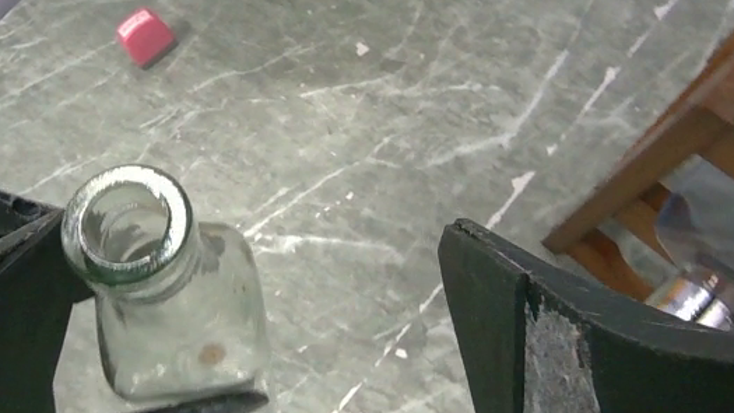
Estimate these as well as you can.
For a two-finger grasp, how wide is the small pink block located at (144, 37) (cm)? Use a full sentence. The span of the small pink block located at (144, 37) from edge to edge is 4.4 cm.
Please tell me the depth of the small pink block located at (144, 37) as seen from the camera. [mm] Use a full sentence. The z-distance from the camera to the small pink block located at (144, 37) is 543 mm.
